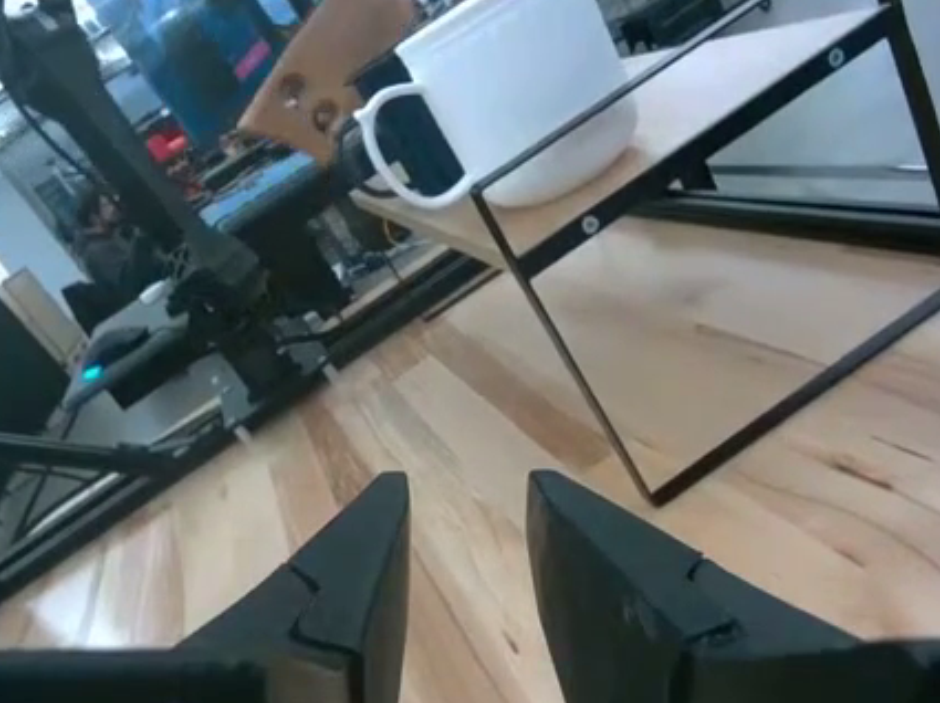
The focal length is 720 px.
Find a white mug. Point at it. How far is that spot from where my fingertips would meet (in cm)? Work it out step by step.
Where the fingertips would meet: at (467, 492), depth ~ 10.9 cm
White mug: at (512, 60), depth ~ 29.3 cm
Ahead = object depth - fingertip depth = 29.3 - 10.9 = 18.4 cm
Right of the fingertips ~ 3.6 cm
Down from the fingertips ~ -14.5 cm
Total distance = sqrt(ahead**2 + right**2 + down**2) = sqrt(18.4**2 + 3.6**2 + (-14.5)**2) = 23.7 cm
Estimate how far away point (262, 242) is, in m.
1.010
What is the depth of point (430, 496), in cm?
45.8
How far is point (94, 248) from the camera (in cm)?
357.1
